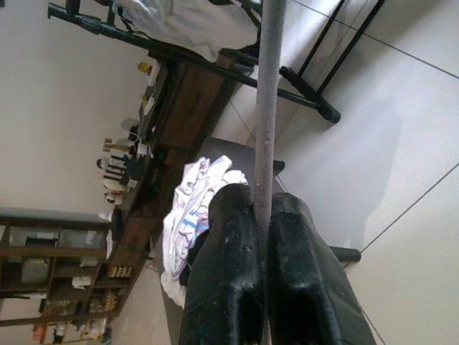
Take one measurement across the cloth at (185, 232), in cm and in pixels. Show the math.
Physical size ≈ 40.6 cm
Edge pixels: (161, 281), (225, 156)
Size in the image = √((225 - 161)² + (281 - 156)²) = 140 px
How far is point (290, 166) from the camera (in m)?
1.155
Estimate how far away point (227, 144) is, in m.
0.971
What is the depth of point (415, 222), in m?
0.729
